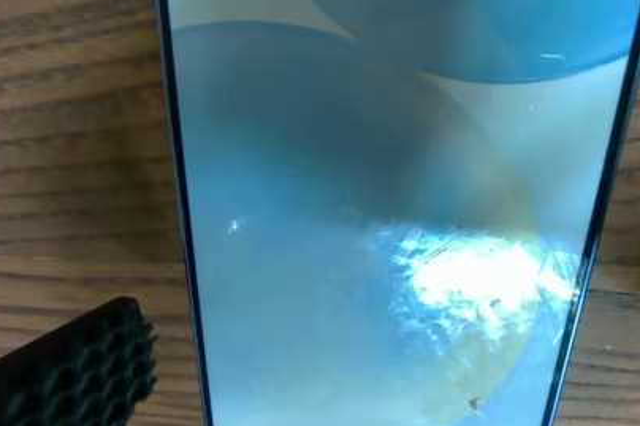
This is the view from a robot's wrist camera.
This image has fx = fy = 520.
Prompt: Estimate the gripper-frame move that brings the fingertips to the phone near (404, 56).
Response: right 0.3 centimetres; up 5.0 centimetres; forward 0.7 centimetres

